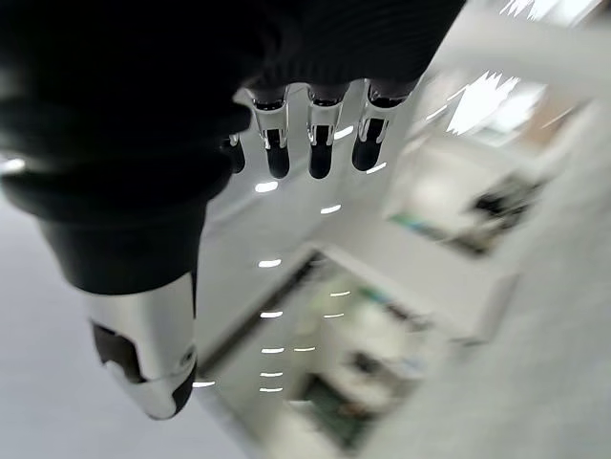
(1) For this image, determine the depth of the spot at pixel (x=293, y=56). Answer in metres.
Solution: ~0.07 m
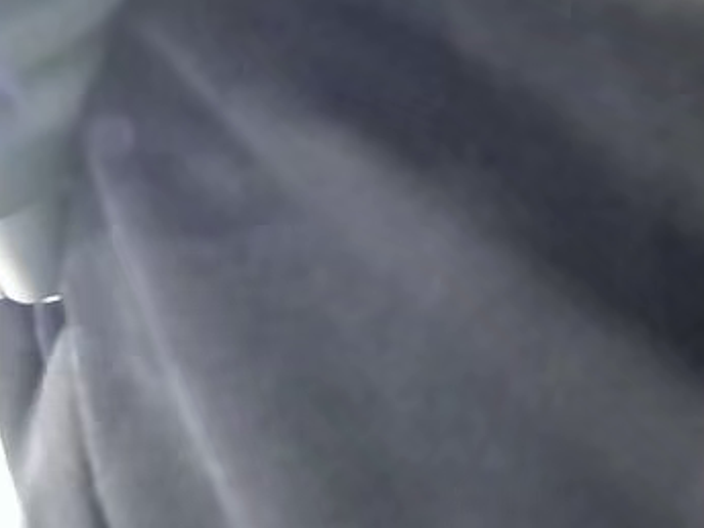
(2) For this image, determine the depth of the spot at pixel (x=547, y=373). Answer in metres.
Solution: ~0.07 m
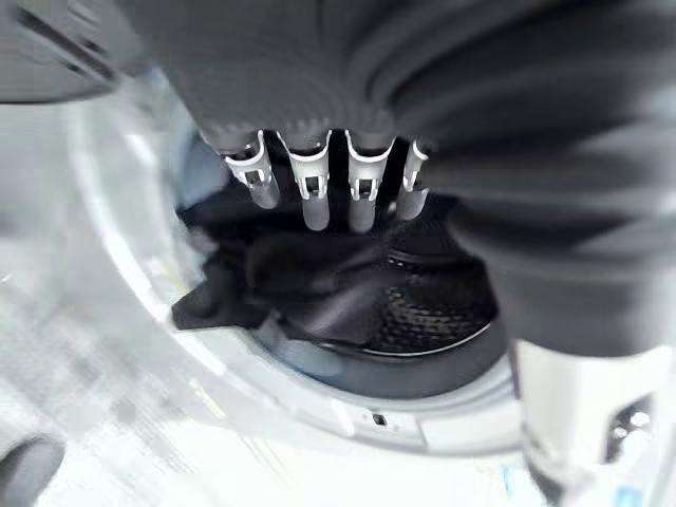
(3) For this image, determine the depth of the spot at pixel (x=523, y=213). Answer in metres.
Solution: ~0.06 m
